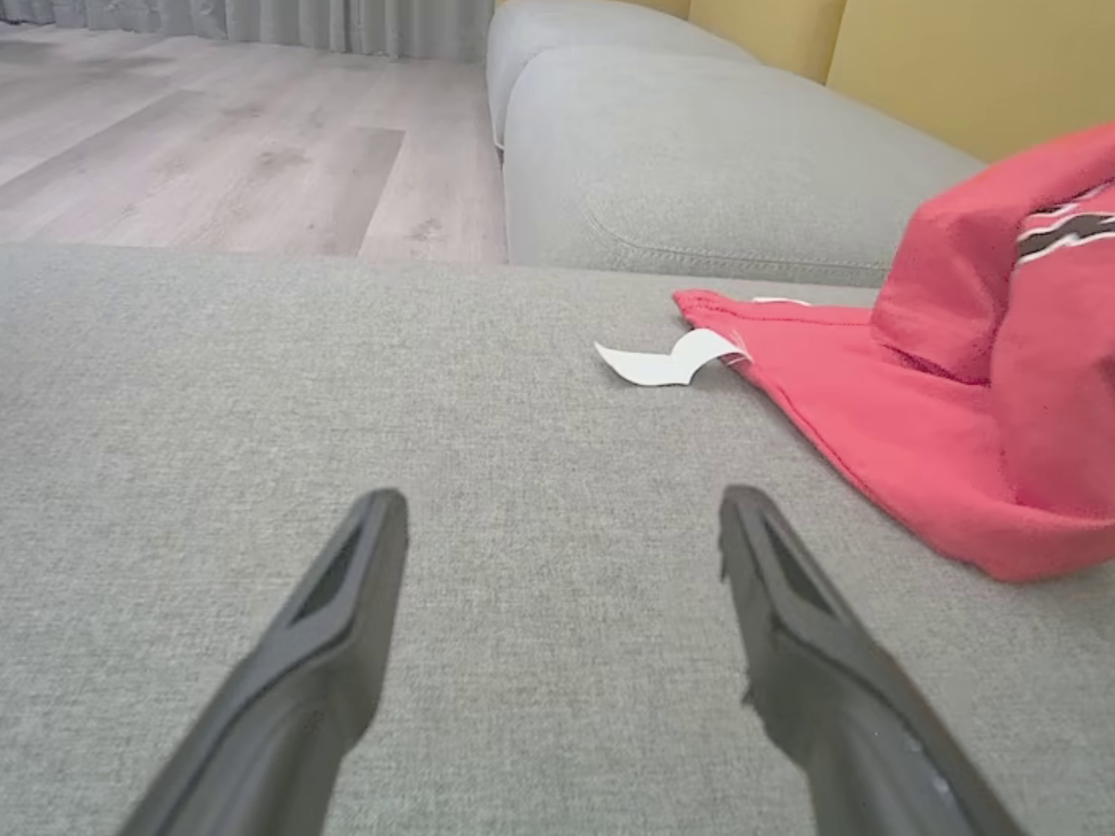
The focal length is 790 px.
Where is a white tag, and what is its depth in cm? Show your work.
Pixel: (642, 368)
Endpoints: (611, 368), (740, 349)
Span in the image = √((740 − 611)² + (368 − 349)²) = 130 px
True span ≈ 5.3 cm
Distance from the camera = focal length × true span / span in the image = 790 × 5.3 / 130 = 32.2 cm
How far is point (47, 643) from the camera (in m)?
0.178
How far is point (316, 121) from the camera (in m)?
2.211
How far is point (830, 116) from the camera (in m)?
1.002
